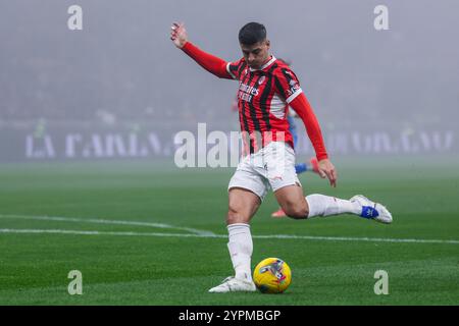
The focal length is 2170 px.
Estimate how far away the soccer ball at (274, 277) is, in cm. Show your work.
Endpoints: (252, 275), (291, 275)
Real size ~ 27.6 cm
Size in pixels = 291 - 252 = 39 px
Distance from the camera = focal length * real size / size in pixels = 2170 * 27.6 / 39 = 1535.7 cm
